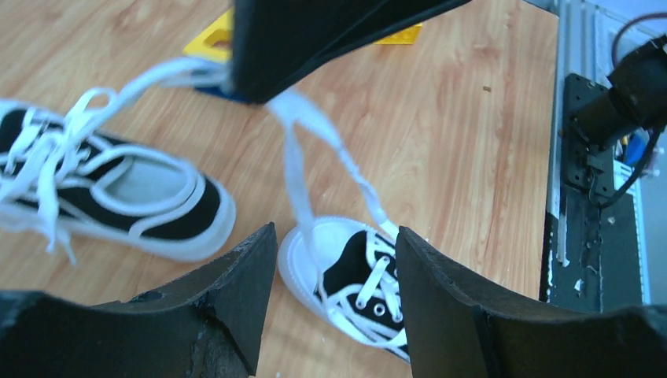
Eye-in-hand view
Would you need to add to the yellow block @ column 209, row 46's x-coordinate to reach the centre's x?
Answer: Yes
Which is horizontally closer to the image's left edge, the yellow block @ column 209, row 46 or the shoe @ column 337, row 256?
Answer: The yellow block
